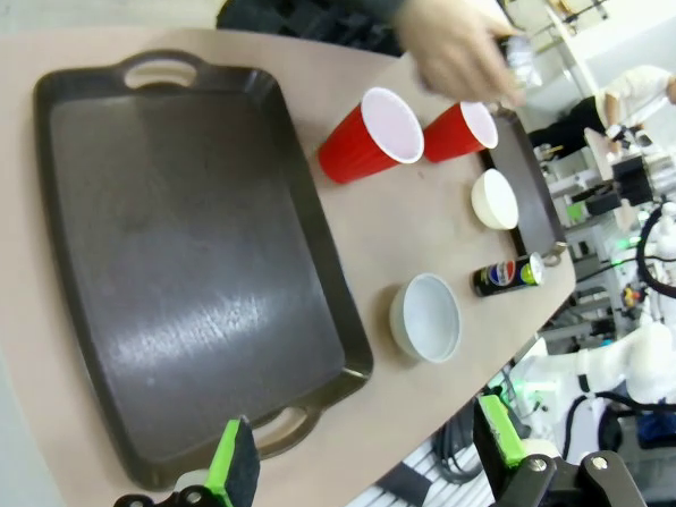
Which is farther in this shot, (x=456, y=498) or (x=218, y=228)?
(x=456, y=498)

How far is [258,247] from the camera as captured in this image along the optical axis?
1.396ft

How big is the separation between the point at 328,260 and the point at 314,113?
220 mm

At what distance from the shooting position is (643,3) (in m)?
2.185

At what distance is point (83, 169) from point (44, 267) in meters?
0.095

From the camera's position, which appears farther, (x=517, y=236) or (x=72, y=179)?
(x=517, y=236)

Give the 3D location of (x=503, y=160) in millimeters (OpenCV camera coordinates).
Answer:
(363, -206, 843)

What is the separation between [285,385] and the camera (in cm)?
40.9

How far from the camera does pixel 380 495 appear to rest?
2.067ft

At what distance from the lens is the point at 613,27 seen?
2.407 meters

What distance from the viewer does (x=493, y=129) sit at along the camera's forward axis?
2.118ft

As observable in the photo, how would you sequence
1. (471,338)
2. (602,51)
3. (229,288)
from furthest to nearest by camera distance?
(602,51)
(471,338)
(229,288)

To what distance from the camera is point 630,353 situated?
0.778 m

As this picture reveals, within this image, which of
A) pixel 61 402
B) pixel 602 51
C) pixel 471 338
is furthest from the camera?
pixel 602 51

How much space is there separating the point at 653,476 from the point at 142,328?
387.5 cm

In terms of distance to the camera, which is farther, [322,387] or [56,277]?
[322,387]

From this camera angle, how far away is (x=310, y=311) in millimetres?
451

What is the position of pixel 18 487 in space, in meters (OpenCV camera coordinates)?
(-0.255, 0.185, 0.216)

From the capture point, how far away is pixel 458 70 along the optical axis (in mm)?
336

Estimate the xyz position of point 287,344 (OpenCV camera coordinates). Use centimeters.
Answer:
(-5.3, 9.5, 42.2)

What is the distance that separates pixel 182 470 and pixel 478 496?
0.739m

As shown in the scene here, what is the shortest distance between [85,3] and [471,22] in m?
1.387

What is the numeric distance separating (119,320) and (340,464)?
28.8cm
